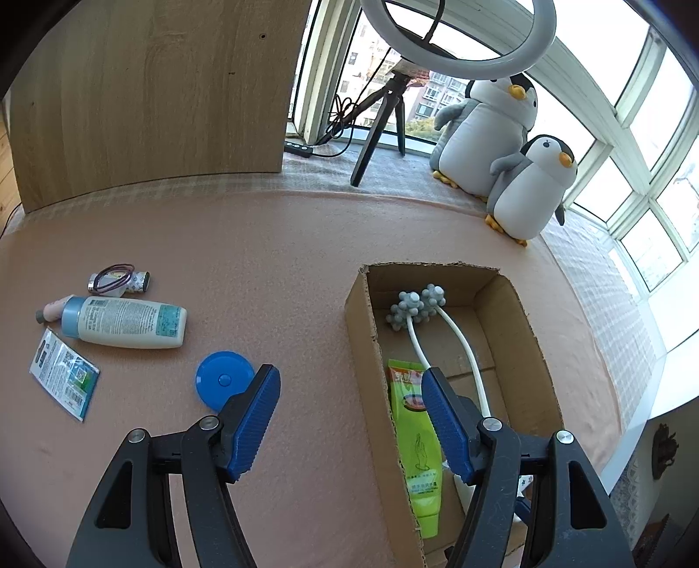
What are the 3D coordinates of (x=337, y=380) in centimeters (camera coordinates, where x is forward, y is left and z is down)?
(22.1, 1.0, 7.1)

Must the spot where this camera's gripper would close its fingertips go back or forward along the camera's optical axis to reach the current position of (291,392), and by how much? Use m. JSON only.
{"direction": "forward", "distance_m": 0.075}

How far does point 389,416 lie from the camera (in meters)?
0.152

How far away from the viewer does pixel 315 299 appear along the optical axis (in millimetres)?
258

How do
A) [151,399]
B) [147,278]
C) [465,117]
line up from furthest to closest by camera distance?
1. [465,117]
2. [147,278]
3. [151,399]

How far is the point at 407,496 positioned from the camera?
12.3 cm

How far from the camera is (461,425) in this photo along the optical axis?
0.237 ft

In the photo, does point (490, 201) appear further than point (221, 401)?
Yes

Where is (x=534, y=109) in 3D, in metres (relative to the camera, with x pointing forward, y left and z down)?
(0.312, -0.335, -0.342)

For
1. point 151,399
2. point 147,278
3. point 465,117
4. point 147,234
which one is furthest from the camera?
point 465,117

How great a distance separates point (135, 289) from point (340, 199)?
0.277 meters

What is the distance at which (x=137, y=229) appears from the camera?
247mm

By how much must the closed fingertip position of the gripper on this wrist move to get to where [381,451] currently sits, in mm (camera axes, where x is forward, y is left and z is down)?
(36, -22, 74)

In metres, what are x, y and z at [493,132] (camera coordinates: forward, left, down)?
(0.361, -0.254, -0.292)

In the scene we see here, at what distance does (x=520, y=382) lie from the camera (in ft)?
0.735

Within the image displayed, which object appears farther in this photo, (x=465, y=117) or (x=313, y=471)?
(x=465, y=117)

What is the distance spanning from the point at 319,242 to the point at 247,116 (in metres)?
0.207

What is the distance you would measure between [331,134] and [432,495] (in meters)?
0.500

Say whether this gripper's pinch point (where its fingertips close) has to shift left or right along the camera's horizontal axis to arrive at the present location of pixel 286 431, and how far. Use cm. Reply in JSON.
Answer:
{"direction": "left", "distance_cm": 4.9}

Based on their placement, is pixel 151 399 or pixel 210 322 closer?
pixel 151 399

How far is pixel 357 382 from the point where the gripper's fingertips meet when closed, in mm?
101

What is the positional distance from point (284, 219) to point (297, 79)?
29.3 cm

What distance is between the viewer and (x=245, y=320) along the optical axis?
0.228 meters

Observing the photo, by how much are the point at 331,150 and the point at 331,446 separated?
436 mm

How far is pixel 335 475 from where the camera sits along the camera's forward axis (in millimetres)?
176

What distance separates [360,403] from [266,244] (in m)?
0.189

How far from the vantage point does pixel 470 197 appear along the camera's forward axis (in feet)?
1.531
